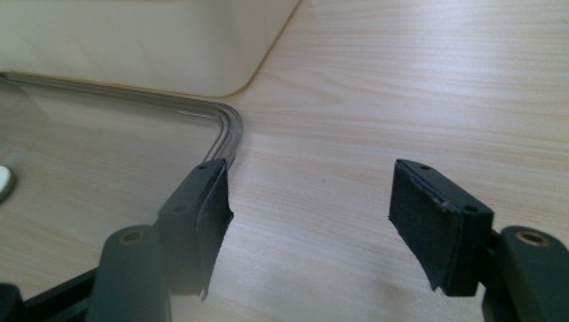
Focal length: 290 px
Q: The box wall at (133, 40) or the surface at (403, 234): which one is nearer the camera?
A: the surface at (403, 234)
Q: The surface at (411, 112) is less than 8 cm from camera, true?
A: no
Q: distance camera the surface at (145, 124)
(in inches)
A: 8.1 in
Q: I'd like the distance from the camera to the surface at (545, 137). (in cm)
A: 15.1 cm
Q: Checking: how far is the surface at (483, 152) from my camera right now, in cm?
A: 15.2 cm
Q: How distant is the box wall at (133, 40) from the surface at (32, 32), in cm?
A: 9.4 cm
